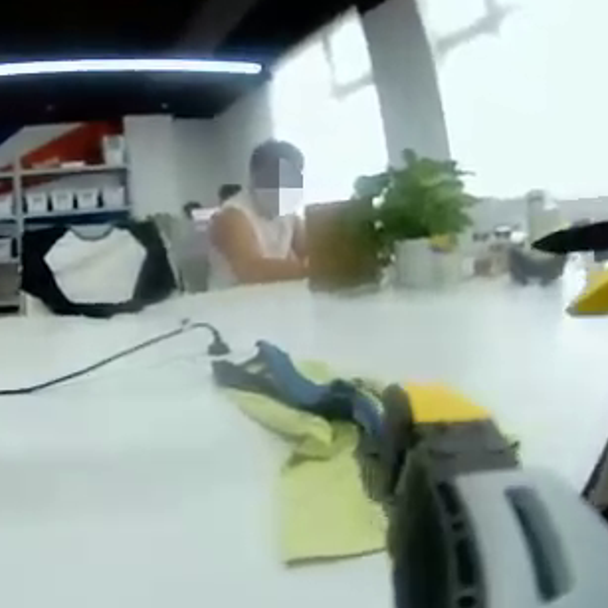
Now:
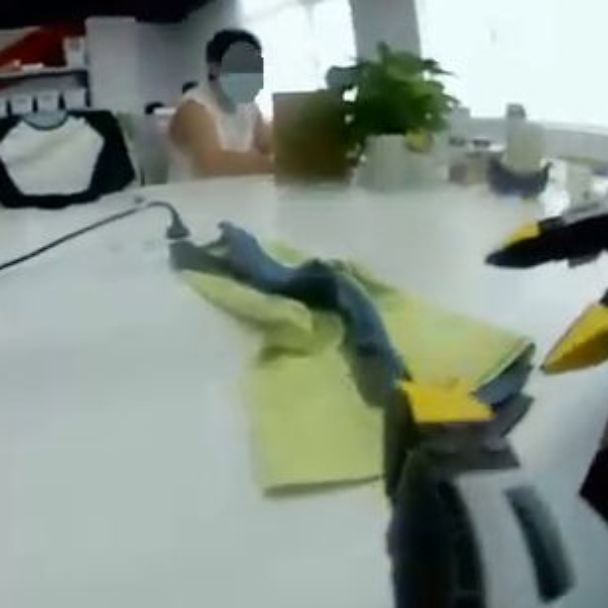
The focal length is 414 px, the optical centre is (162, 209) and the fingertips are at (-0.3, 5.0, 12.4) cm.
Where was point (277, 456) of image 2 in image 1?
[294, 535]
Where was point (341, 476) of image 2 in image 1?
[350, 550]
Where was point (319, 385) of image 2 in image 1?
[334, 483]
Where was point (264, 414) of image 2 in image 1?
[286, 507]
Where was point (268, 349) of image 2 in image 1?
[293, 457]
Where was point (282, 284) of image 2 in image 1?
[308, 402]
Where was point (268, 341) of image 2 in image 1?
[293, 451]
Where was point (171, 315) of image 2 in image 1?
[211, 429]
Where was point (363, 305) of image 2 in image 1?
[375, 420]
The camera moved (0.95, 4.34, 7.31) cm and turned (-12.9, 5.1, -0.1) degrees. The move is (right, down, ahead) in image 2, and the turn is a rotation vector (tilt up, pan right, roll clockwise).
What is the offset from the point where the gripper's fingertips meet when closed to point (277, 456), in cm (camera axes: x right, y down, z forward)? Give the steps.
Match in image 1: (294, 535)
Lens distortion: too large to triangulate
Depth by eye ≈ 18.6 cm
Right of the camera ≈ 6.1 cm
Down from the camera ≈ 13.1 cm
From the fingertips = (right, down, depth) - fingertips = (6.1, 13.1, 18.6) - (-0.3, 5.0, 12.4) = (6.4, 8.1, 6.2) cm
Would closing now pinch that exact spot? no
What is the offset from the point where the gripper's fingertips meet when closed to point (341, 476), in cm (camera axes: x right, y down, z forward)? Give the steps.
Match in image 1: (350, 550)
Lens distortion: too large to triangulate
Depth by eye ≈ 16.1 cm
Right of the camera ≈ 9.0 cm
Down from the camera ≈ 13.3 cm
From the fingertips = (right, down, depth) - fingertips = (9.0, 13.3, 16.1) - (-0.3, 5.0, 12.4) = (9.3, 8.3, 3.7) cm
Would closing now pinch that exact spot? no
